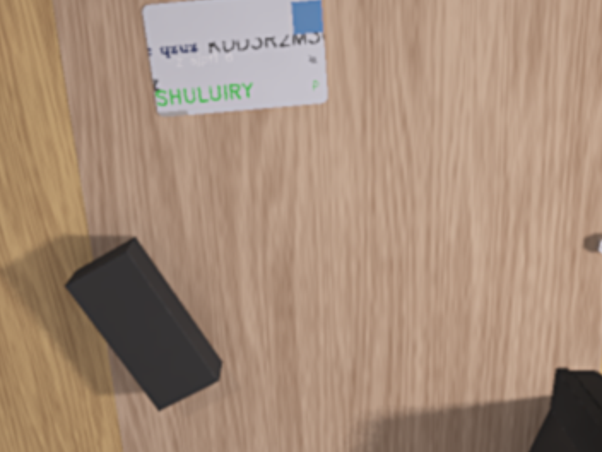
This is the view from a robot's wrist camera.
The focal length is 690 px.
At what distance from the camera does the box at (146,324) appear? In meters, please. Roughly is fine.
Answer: 0.36
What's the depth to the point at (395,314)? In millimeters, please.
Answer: 387
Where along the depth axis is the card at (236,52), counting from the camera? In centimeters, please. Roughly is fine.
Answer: 34
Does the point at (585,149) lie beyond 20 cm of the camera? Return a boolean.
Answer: true
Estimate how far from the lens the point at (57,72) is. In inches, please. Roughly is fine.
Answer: 13
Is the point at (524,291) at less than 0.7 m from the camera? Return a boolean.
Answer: true
